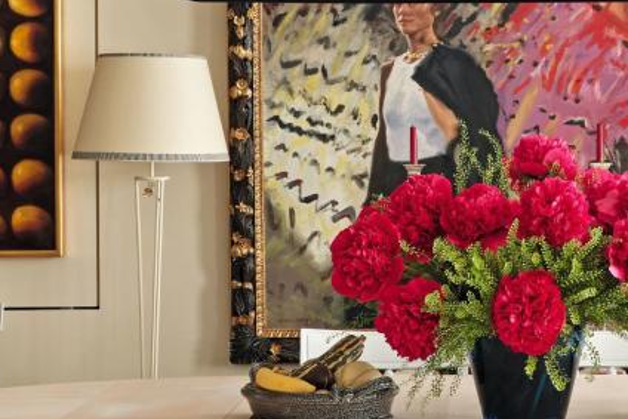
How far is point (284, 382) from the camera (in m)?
3.08
